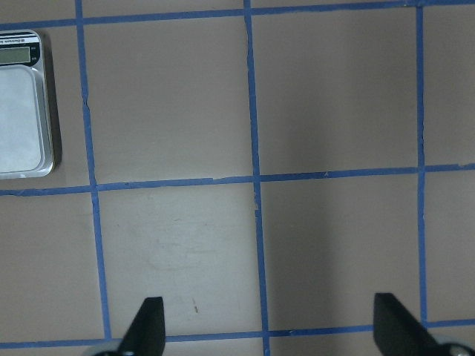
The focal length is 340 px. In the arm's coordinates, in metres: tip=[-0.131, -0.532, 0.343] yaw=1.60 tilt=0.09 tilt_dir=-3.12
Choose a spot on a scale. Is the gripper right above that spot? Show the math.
Scale: pixel (28, 110)
Spot straight below the gripper: (249, 212)
Gap right in the picture ≈ -0.297 m
Gap up in the picture ≈ 0.148 m
Picture right, in the arm's axes = (cos(yaw), sin(yaw)) = (cos(1.60), sin(1.60)) = (-0.029, 1.000)
Picture up, in the arm's axes = (-sin(yaw), cos(yaw)) = (-1.000, -0.029)
Move = gap right × picture right + gap up × picture up = -0.297 × (-0.029, 1.000) + 0.148 × (-1.000, -0.029) = (-0.139, -0.301) m
Goal = tip + move = (-0.131, -0.532) + (-0.139, -0.301) = (-0.270, -0.833) m
Distance to move = √((-0.139)² + (-0.301)²) = 0.332 m
Lined up (within 0.02 m)? 0.332 ≥ 0.02, so no
